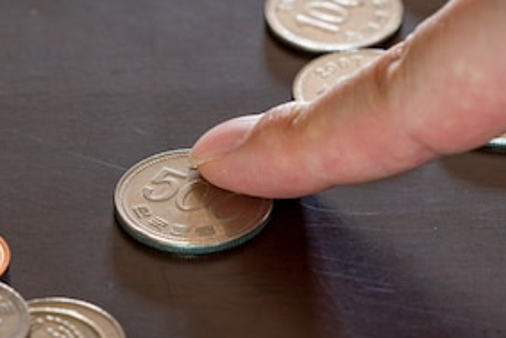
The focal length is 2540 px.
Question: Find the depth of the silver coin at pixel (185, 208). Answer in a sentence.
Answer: Seen from the camera, the silver coin at pixel (185, 208) lies at a depth of 43.2 centimeters.

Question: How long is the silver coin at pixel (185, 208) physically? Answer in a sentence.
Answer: The length of the silver coin at pixel (185, 208) is about 2.6 centimeters.

